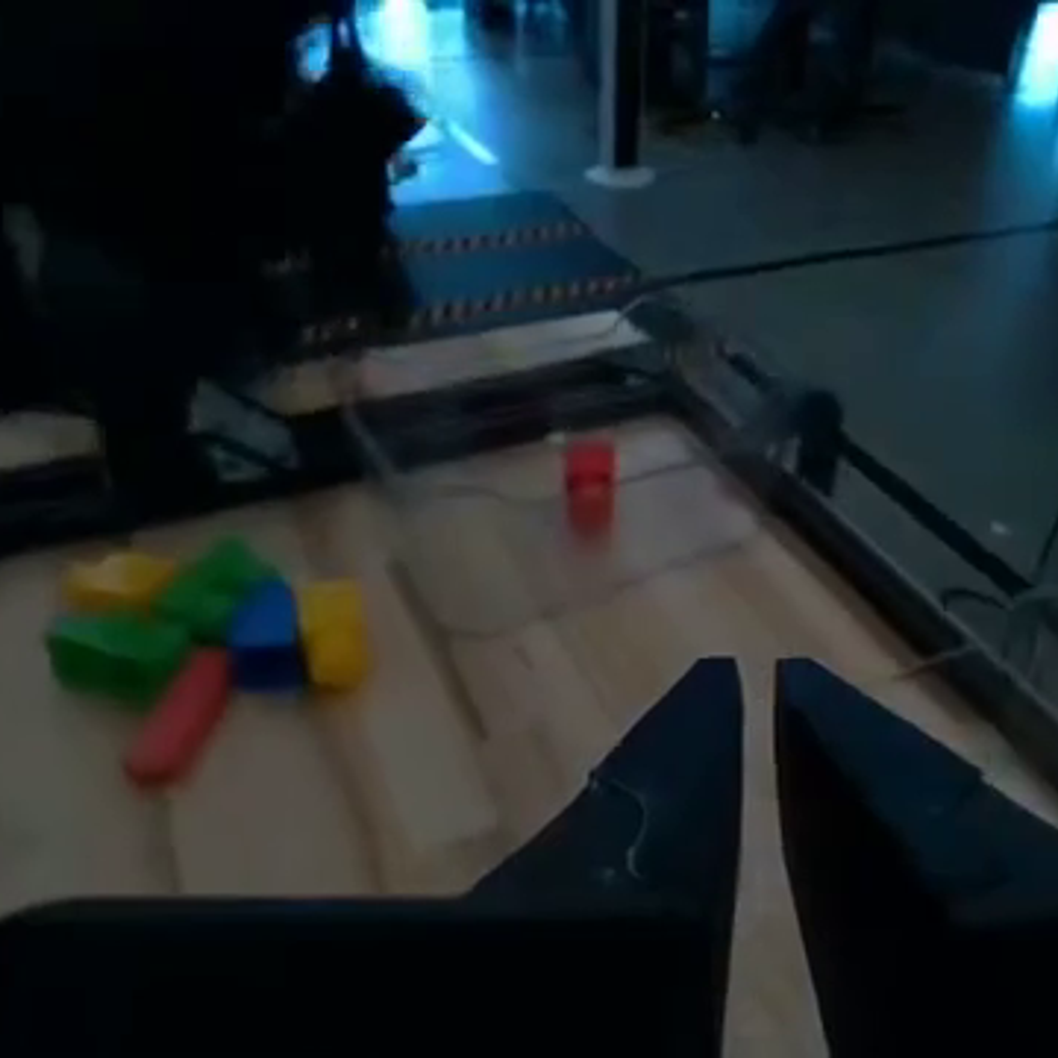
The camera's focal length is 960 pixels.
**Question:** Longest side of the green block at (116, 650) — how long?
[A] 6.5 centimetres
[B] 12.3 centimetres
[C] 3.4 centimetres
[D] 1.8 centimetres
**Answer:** A

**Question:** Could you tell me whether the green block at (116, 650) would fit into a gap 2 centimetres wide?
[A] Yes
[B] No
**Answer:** B

